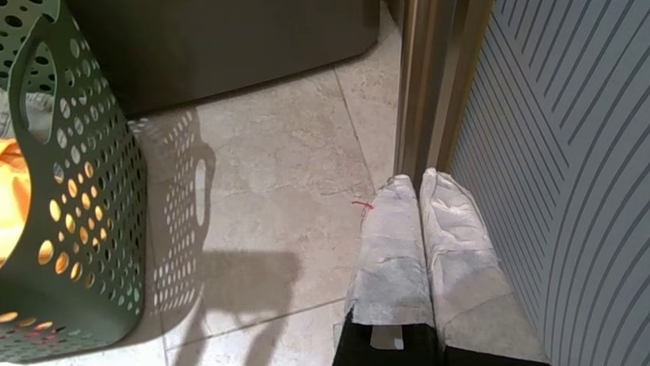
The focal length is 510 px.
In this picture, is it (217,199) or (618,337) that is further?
(217,199)

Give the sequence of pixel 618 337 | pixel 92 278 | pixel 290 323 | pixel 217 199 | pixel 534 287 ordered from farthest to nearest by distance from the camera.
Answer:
1. pixel 217 199
2. pixel 290 323
3. pixel 92 278
4. pixel 534 287
5. pixel 618 337

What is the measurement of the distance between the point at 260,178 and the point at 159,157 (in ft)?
0.540

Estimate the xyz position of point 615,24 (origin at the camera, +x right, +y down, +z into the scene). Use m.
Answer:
(0.127, -0.069, 0.213)

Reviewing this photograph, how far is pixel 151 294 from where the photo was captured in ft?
2.339

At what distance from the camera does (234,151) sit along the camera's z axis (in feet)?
2.654

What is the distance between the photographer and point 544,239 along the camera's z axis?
1.080ft

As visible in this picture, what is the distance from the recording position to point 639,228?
22.5 cm

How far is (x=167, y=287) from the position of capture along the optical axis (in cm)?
71.5

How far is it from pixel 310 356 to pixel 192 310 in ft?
0.566

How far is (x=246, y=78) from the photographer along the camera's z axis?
0.822 metres

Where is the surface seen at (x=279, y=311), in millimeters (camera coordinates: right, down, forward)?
(-61, 173, 684)

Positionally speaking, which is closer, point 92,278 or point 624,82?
point 624,82

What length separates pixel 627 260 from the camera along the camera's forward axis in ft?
0.786

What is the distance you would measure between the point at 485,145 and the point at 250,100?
0.524 m

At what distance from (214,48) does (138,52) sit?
0.101 metres

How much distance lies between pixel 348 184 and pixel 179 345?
321mm

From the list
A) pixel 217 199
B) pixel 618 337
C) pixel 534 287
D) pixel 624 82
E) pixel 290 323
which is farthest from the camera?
pixel 217 199

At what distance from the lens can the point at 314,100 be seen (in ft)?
2.761

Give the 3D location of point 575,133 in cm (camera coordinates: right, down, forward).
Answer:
(13.4, -2.7, 26.3)

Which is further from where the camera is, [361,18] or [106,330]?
[361,18]

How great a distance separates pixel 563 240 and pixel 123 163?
0.557m

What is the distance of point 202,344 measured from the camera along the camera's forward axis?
0.672 meters
